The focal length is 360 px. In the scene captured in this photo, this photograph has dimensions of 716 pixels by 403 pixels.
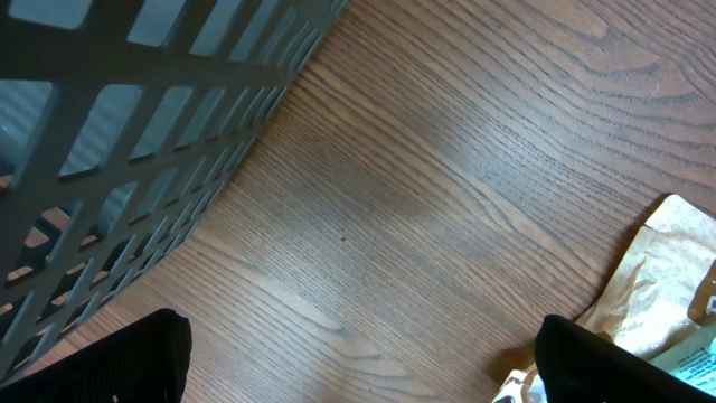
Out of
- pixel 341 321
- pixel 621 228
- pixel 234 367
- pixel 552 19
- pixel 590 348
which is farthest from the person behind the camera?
pixel 234 367

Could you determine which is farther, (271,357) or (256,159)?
(271,357)

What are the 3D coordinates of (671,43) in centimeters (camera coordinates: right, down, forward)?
(19.4, -9.9, 22.3)

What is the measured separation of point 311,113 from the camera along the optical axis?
266 millimetres

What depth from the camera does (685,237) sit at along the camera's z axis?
23.9cm

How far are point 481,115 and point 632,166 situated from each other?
0.107m

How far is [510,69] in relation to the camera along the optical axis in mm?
240

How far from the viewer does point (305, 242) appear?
0.291 metres

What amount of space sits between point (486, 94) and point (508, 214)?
8.6 centimetres

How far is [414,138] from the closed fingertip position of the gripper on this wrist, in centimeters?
18.7

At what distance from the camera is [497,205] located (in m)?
0.262

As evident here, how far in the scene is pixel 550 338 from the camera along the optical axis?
0.294 feet

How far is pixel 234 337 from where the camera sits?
32.4 centimetres

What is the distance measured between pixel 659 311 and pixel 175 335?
0.283 meters

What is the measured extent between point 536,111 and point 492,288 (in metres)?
0.133

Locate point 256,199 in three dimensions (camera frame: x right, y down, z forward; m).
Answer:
(-0.081, -0.002, 0.289)

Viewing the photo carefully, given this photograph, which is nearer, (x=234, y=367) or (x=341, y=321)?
(x=341, y=321)

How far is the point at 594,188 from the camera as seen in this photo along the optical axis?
25.0 cm

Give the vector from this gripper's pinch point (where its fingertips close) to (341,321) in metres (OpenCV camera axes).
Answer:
(-0.014, 0.066, 0.209)

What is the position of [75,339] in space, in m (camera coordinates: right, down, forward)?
(-0.279, 0.135, 0.353)

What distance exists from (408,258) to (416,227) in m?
0.025

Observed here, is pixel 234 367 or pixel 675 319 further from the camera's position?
pixel 234 367

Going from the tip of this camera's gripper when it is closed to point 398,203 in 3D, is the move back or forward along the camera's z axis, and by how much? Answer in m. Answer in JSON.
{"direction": "forward", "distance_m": 0.177}

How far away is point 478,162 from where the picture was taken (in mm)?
257

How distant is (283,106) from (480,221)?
0.168 meters

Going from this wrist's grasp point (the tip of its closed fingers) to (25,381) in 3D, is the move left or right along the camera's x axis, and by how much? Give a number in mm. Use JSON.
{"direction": "left", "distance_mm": 54}

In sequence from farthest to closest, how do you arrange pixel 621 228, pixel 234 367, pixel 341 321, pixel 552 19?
1. pixel 234 367
2. pixel 341 321
3. pixel 621 228
4. pixel 552 19
